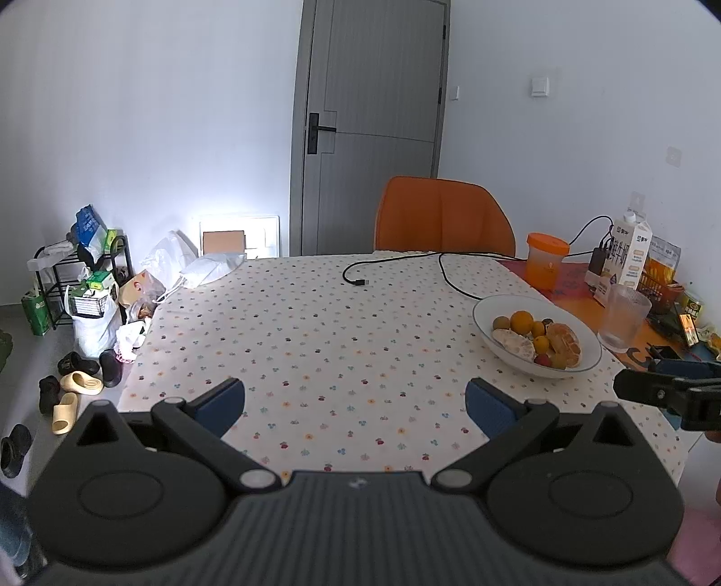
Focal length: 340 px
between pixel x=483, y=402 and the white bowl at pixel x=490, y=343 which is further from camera the white bowl at pixel x=490, y=343
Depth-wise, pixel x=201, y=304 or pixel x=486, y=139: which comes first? pixel x=201, y=304
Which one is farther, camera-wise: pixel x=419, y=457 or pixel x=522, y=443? pixel x=419, y=457
